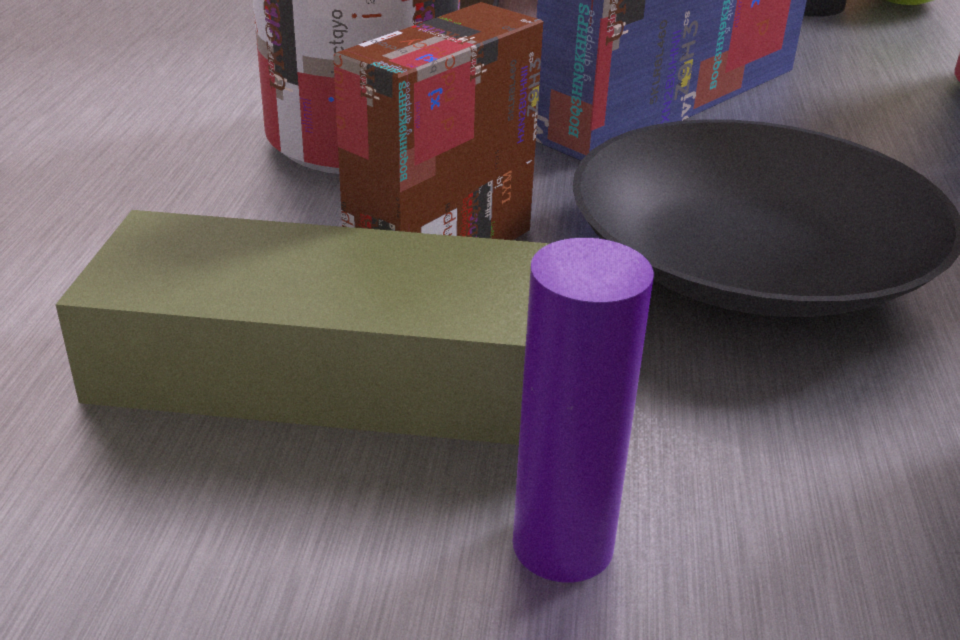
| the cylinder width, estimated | 2.6 cm |
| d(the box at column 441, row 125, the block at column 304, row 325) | 9.1 cm |
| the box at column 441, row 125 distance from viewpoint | 34.8 cm |
